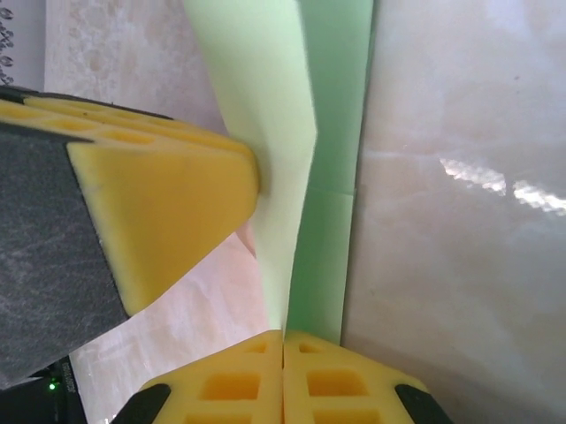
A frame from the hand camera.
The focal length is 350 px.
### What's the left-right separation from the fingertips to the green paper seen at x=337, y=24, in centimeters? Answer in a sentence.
To line the gripper up with the green paper seen at x=337, y=24, it needs to move 1.2 cm to the right.

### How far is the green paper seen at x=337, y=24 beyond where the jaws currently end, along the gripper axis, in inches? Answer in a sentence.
Looking down the gripper's axis, the fingertips are behind the green paper seen at x=337, y=24 by 0.9 in.

